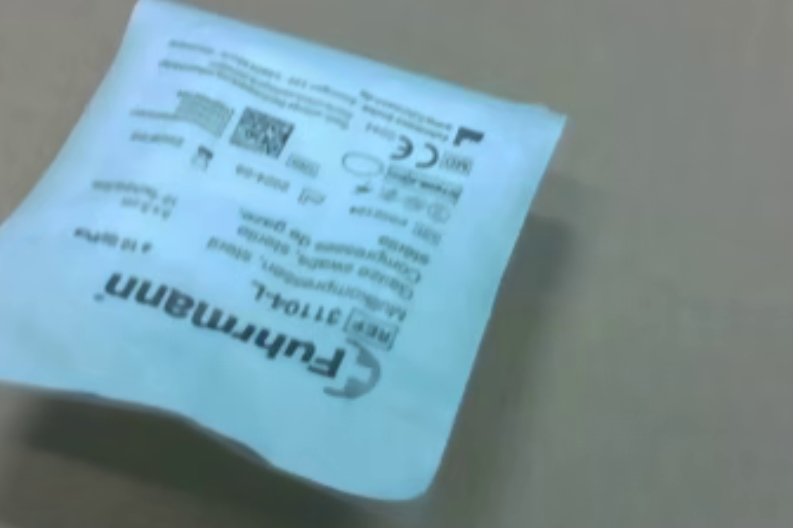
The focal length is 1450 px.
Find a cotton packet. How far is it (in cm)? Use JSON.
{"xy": [263, 241], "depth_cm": 21.4}
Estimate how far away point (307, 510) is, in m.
0.220
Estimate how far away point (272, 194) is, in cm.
22.1
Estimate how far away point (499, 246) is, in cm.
22.3
